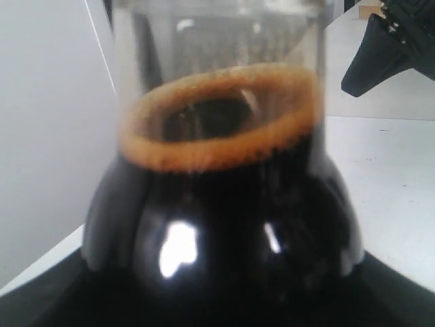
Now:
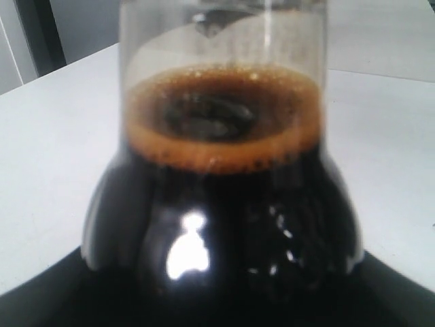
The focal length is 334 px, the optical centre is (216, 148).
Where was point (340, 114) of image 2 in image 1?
out of view
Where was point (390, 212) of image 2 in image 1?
out of view
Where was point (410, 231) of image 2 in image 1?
out of view
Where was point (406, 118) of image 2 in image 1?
out of view
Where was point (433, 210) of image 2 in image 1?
out of view
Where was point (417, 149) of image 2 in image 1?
out of view
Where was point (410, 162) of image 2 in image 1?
out of view
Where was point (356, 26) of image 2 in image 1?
out of view
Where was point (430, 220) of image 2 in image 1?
out of view
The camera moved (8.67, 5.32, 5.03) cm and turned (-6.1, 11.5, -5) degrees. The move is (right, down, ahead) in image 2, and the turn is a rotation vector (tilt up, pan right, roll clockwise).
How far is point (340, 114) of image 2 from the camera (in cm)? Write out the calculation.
Match in image 1: out of view, so can't triangulate
Depth ≈ 46.6 cm
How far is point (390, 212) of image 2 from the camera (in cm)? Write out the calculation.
Match in image 1: out of view, so can't triangulate
Depth ≈ 30.1 cm
